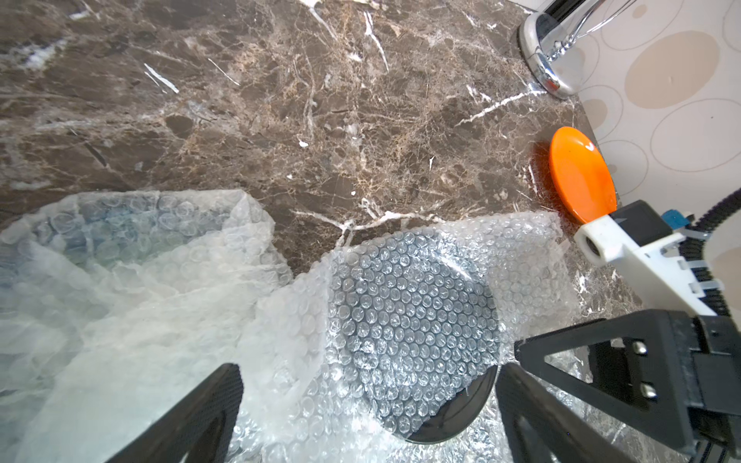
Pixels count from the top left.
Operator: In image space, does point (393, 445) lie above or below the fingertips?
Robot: Below
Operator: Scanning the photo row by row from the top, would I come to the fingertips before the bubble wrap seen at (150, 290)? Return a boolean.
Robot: False
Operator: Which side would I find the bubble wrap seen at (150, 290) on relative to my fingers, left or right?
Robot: Left
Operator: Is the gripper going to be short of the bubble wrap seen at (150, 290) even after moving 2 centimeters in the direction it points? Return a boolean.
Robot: True
